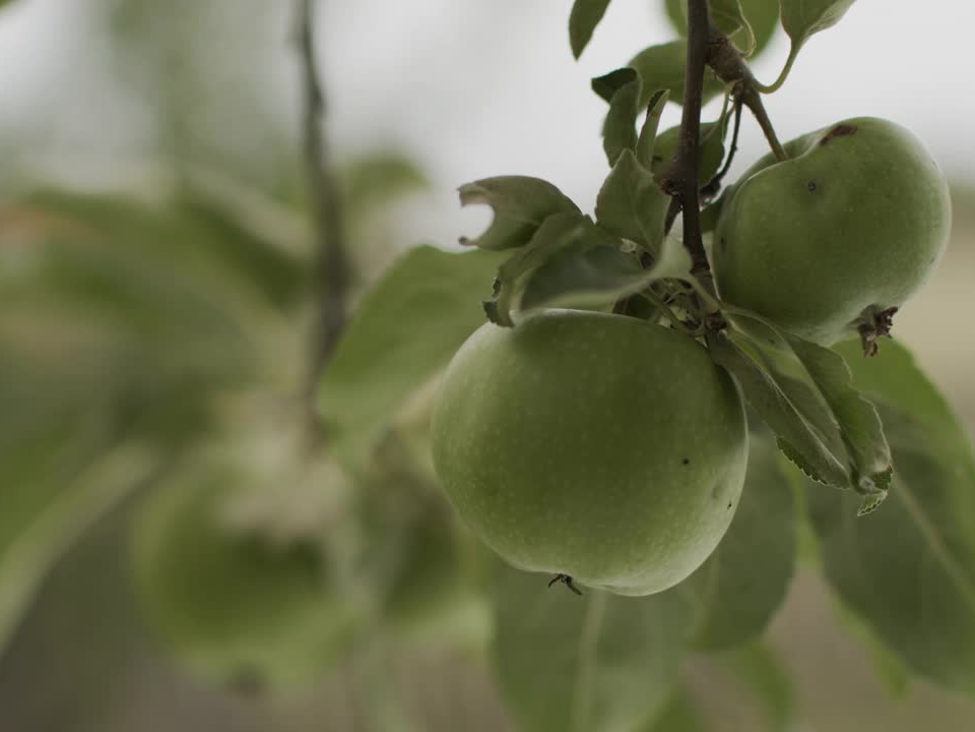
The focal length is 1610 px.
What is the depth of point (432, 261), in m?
0.355
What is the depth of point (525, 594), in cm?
40.1
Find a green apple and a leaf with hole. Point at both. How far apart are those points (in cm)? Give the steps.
Green apple: pixel (591, 448), depth ≈ 28.5 cm
Leaf with hole: pixel (513, 208), depth ≈ 28.9 cm
Difference in the image plane ≈ 4.5 cm
Depth difference = 28.9 - 28.5 = 0.4 cm
Straight-line distance = √(difference in the image plane² + depth difference²) = √(4.5² + 0.4²) = 4.5 cm
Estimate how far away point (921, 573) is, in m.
0.389
